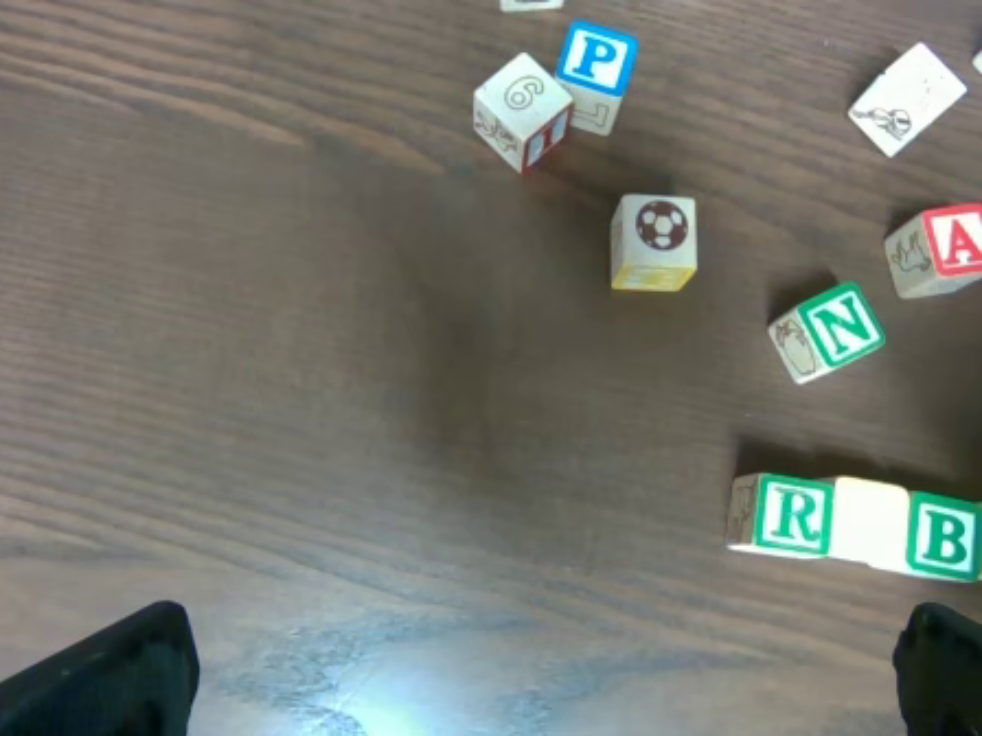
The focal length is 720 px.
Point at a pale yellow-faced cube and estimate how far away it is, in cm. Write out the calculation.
Pixel: (654, 220)
Endpoints: (654, 196), (654, 290)
Size in the image = 290 - 196 = 94 px
True size ≈ 3.8 cm
Depth = focal length · true size / size in the image = 720 · 3.8 / 94 = 29.1 cm
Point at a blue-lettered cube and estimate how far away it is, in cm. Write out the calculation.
Pixel: (601, 51)
Endpoints: (557, 67), (626, 88)
Size in the image = √((626 - 557)² + (88 - 67)²) = 72 px
True size ≈ 3.0 cm
Depth = focal length · true size / size in the image = 720 · 3.0 / 72 = 30.0 cm
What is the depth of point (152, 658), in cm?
8.8
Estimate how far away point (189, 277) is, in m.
0.294
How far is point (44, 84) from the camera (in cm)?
30.5
